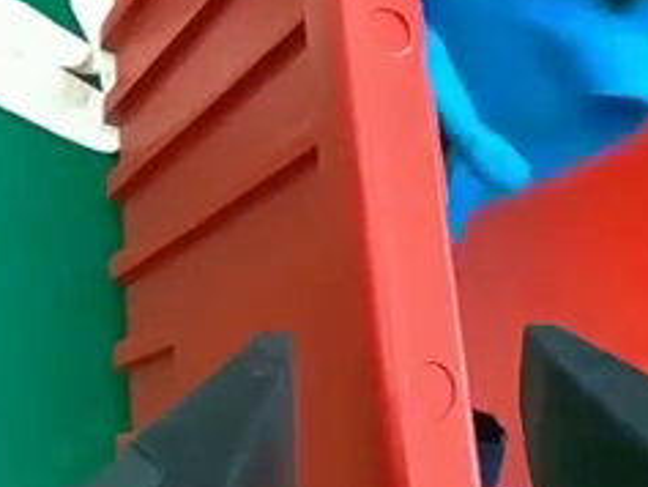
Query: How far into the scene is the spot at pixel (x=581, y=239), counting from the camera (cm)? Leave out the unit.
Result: 46.0
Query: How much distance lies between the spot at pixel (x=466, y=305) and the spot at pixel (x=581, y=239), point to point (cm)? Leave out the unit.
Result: 8.8
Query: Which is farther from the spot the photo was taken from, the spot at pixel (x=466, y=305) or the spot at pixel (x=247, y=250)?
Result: spot at pixel (x=466, y=305)
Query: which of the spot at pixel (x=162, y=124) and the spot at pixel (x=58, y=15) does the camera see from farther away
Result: spot at pixel (x=58, y=15)
